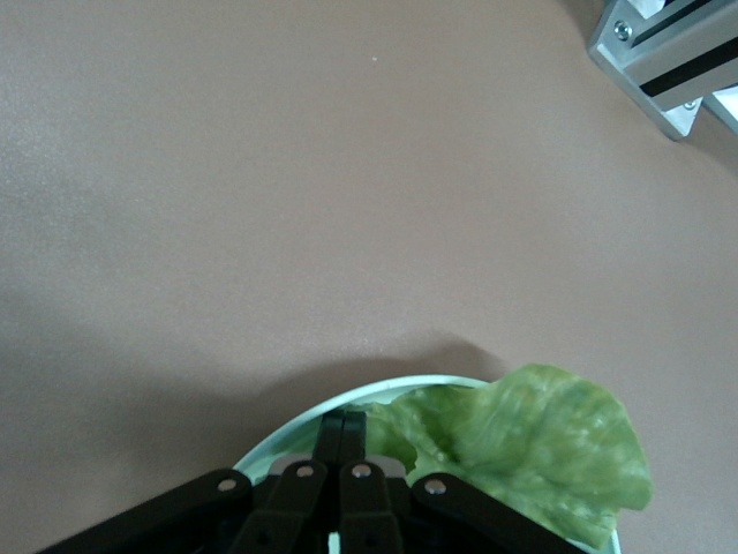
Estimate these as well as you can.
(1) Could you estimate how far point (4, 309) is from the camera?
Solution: 0.141 m
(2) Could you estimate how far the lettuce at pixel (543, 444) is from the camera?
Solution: 0.159 m
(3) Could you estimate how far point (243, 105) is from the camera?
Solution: 0.173 m
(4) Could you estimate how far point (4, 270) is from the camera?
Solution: 0.142 m
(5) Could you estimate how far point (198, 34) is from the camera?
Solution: 0.168 m
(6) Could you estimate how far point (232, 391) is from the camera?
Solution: 0.165 m
